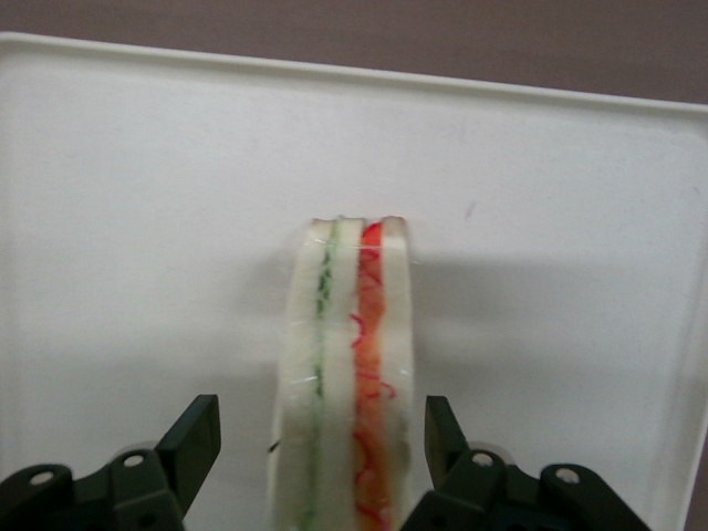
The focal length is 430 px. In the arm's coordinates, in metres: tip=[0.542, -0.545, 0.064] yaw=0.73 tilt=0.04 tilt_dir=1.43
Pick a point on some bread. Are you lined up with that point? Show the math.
Bread: at (349, 366)
Going straight down, the gripper lands at: (325, 408)
Gap right in the image ≈ 0.010 m
Gap up in the image ≈ 0.018 m
Image right, in the arm's axes = (cos(yaw), sin(yaw)) = (cos(0.73), sin(0.73)) = (0.745, 0.667)
Image up, in the arm's axes = (-sin(yaw), cos(yaw)) = (-0.667, 0.745)
Move = gap right · image right + gap up · image up = 0.010 · (0.745, 0.667) + 0.018 · (-0.667, 0.745) = (-0.005, 0.020) m
Goal = tip + move = (0.542, -0.545) + (-0.005, 0.020) = (0.537, -0.525) m
Distance to move = √((-0.005)² + 0.020²) = 0.021 m
Lined up (within 0.02 m)? 0.021 ≥ 0.02, so no
